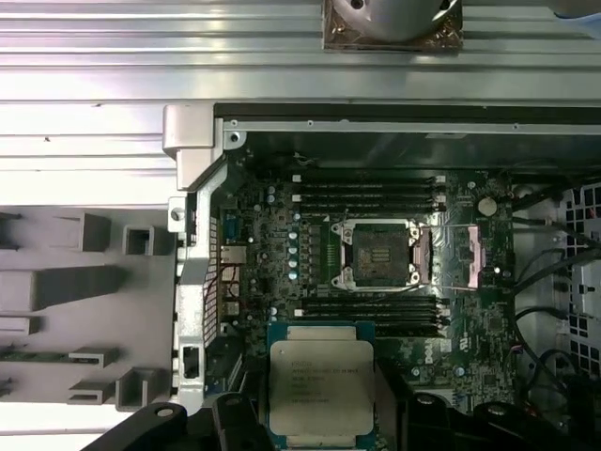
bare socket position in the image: (376, 254)
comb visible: no
